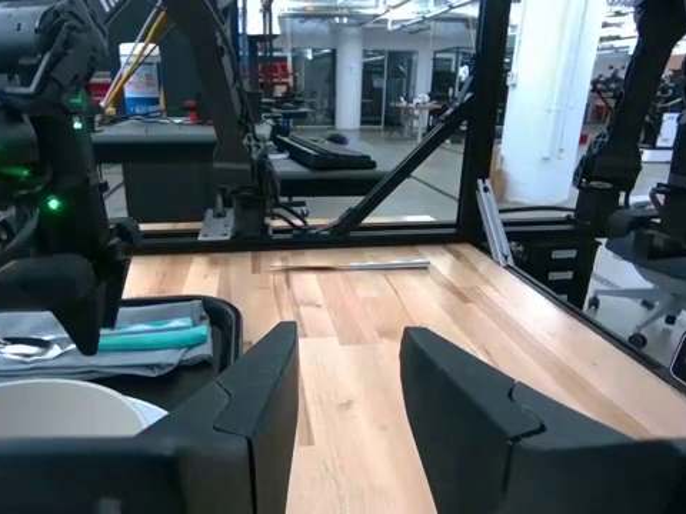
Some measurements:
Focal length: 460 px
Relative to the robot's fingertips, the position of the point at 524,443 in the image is lower.
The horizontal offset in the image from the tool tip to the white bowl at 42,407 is 0.173 m to the left.
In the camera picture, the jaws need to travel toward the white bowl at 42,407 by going down.
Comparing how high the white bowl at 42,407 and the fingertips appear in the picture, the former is lower.
